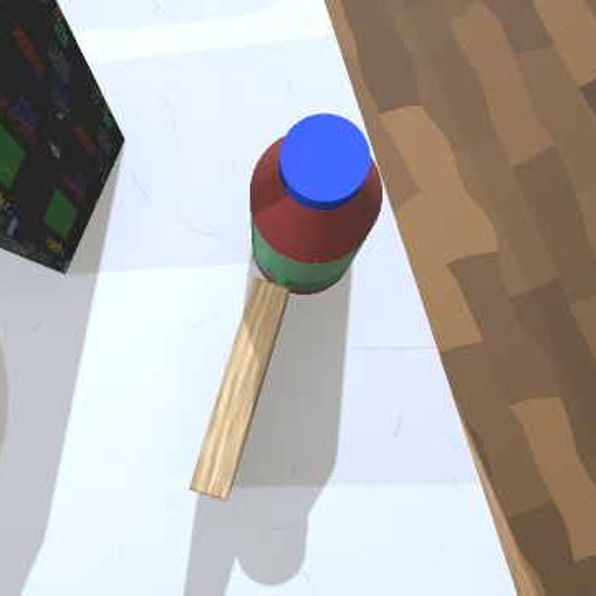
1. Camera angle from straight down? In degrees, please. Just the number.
8
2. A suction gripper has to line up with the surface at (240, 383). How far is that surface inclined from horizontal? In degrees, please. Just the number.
0
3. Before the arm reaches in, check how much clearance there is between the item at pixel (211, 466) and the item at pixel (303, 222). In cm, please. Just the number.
0.7
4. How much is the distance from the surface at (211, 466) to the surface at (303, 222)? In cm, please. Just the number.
11.1
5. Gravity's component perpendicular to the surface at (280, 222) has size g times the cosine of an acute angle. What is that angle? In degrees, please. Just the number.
68
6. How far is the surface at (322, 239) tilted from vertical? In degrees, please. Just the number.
22
